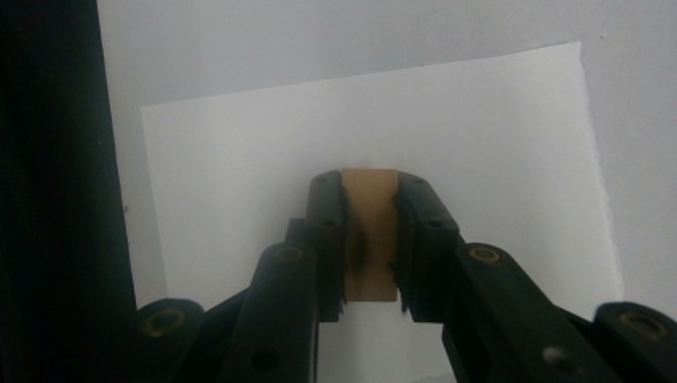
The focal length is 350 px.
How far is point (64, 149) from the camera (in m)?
0.110
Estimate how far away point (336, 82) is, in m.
0.117
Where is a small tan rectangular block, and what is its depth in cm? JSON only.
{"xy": [369, 184], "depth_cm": 9.4}
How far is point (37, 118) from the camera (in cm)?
10.9
